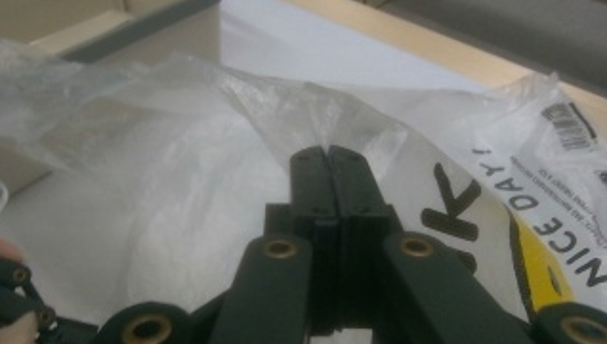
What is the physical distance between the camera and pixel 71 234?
26.3 centimetres

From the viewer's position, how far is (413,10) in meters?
1.95

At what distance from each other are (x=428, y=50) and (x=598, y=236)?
0.27m

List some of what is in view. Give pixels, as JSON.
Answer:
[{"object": "bag", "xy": [170, 161]}]

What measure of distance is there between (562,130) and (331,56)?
0.21 m

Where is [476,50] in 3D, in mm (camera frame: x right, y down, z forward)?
(200, -141, 481)

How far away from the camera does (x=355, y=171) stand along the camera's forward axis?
99 mm

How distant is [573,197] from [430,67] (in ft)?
0.62

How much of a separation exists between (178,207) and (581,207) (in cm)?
26.3

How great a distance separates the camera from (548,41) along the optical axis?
6.055ft

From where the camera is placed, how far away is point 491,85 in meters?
0.43

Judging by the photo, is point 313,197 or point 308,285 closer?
point 308,285

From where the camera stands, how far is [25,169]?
270 mm

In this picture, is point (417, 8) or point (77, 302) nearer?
point (77, 302)

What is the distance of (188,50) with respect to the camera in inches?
12.96

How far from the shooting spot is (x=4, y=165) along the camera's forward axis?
256 mm

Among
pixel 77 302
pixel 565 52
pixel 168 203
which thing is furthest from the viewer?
pixel 565 52

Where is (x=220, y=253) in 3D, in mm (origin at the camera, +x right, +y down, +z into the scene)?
(-52, 51, 261)
